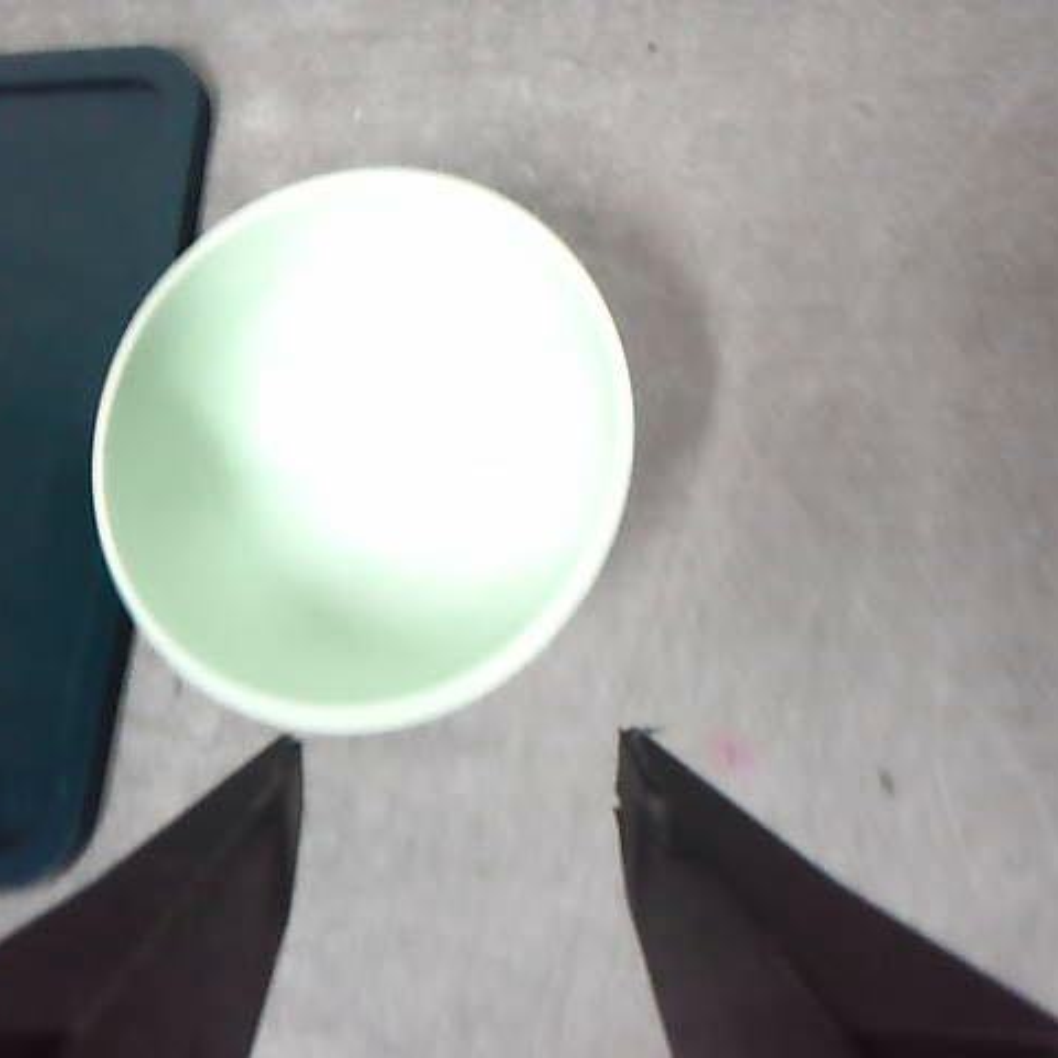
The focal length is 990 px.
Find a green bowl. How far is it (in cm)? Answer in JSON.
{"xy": [364, 430], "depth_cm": 30.3}
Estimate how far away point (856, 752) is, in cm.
25.4
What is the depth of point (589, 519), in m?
0.234
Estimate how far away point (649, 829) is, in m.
0.104
